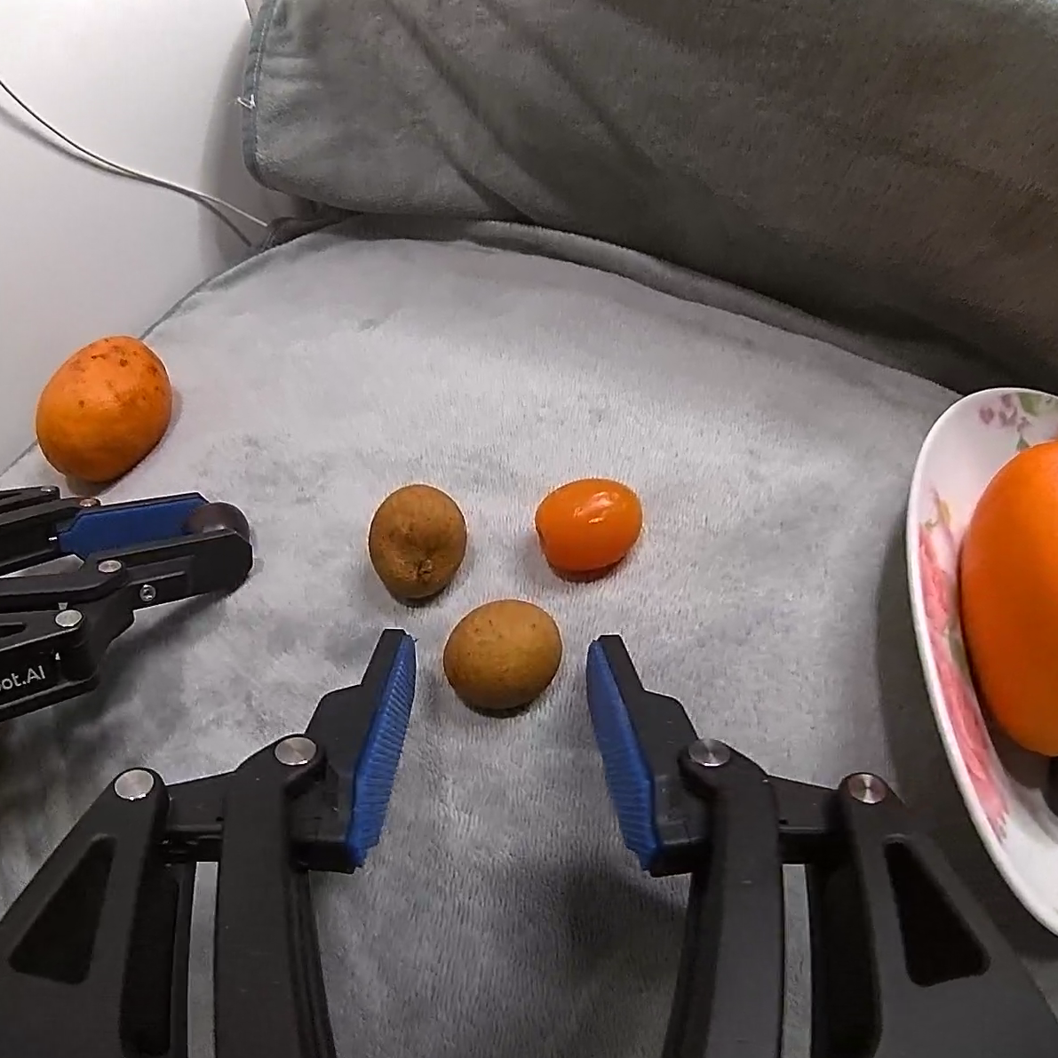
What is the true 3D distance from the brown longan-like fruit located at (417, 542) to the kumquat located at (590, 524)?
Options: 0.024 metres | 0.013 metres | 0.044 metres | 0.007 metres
0.044 metres
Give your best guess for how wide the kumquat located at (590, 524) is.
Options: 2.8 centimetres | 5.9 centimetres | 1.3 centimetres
2.8 centimetres
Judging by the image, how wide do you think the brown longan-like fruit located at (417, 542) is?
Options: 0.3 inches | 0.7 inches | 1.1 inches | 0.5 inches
1.1 inches
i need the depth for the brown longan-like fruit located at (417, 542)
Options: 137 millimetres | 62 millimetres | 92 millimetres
137 millimetres
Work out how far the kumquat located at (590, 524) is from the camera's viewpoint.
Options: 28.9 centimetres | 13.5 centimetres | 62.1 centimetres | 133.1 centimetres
13.5 centimetres
